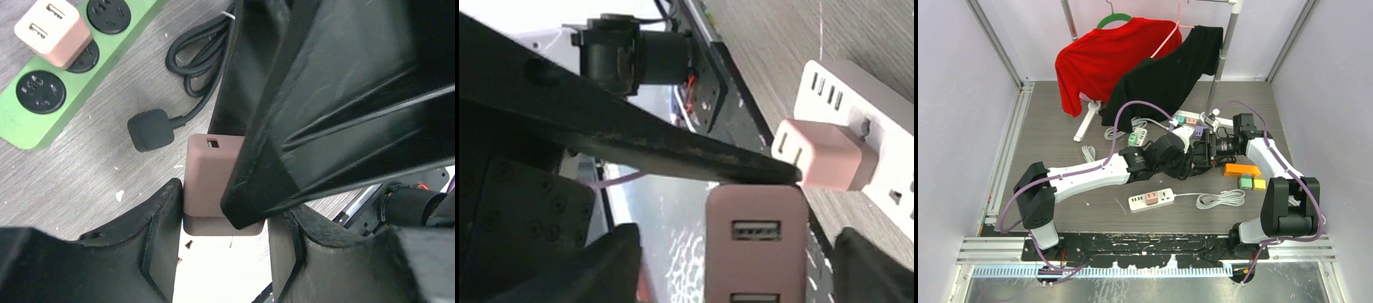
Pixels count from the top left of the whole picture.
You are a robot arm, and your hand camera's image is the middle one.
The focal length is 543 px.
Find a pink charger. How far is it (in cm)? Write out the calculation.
Location: (820, 163)
Opposite edges: (771, 150), (877, 162)
Span in pixels = sqrt((877 - 771)^2 + (162 - 150)^2) = 107 px
Actual span ≈ 5.9 cm
Depth = focal length * actual span / span in pixels = 543 * 5.9 / 107 = 29.9 cm
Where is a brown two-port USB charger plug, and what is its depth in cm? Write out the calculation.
Location: (757, 266)
Opposite edges: (704, 266), (805, 268)
Span in pixels = sqrt((805 - 704)^2 + (268 - 266)^2) = 101 px
Actual span ≈ 2.5 cm
Depth = focal length * actual span / span in pixels = 543 * 2.5 / 101 = 13.4 cm
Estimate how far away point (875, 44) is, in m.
0.346
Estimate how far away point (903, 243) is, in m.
0.333
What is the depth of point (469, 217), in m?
0.146
